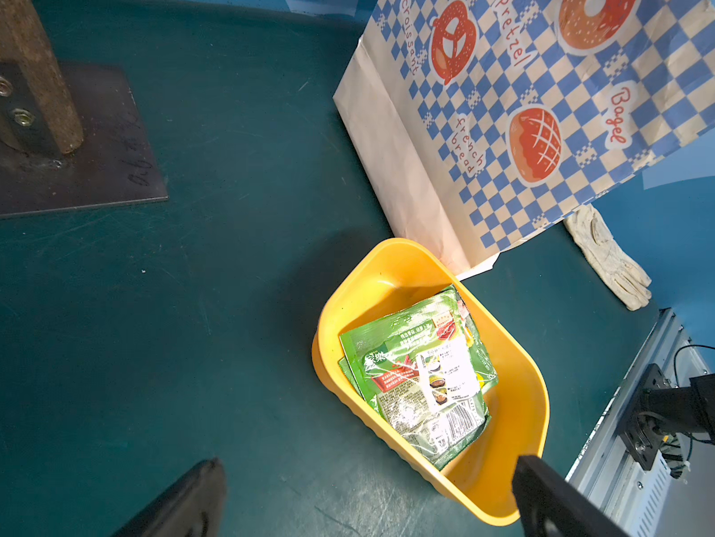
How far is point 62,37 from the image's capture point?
0.300 metres

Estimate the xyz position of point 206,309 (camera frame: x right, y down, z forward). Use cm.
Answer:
(-12.8, 3.4, 26.2)

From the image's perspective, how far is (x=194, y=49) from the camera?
0.356 m

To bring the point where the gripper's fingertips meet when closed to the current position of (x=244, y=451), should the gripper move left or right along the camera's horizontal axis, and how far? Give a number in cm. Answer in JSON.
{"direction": "left", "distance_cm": 9.4}

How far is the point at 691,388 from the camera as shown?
0.408 m

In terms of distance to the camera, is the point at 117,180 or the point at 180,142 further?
the point at 180,142

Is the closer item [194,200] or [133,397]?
[133,397]

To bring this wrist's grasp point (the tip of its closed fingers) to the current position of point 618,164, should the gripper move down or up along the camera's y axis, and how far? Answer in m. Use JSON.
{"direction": "up", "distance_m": 0.121}

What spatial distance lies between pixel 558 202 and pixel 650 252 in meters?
0.638

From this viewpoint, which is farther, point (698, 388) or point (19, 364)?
point (698, 388)

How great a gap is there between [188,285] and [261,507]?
176 millimetres

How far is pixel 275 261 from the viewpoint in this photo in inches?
11.87

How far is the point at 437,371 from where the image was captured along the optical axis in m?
0.299

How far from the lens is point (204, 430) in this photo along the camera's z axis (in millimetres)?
231

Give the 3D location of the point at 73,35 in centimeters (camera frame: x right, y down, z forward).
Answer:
(-26.3, -20.3, 30.5)

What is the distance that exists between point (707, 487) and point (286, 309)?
0.737 m

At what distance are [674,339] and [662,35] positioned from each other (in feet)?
2.213

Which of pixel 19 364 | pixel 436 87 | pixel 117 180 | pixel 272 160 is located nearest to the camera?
pixel 19 364

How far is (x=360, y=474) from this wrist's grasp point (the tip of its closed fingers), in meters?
0.205

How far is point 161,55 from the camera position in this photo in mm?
336

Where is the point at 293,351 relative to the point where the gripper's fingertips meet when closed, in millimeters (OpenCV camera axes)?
(-63, 17, 184)

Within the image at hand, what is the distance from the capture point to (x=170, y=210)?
0.281 metres

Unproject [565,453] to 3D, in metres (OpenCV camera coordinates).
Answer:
(0.268, 0.222, 0.360)

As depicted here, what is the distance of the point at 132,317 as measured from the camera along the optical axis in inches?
9.44

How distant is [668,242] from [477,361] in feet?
2.062

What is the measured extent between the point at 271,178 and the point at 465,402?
0.995 ft

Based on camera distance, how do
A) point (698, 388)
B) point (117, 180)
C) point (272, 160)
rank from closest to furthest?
point (117, 180) < point (272, 160) < point (698, 388)
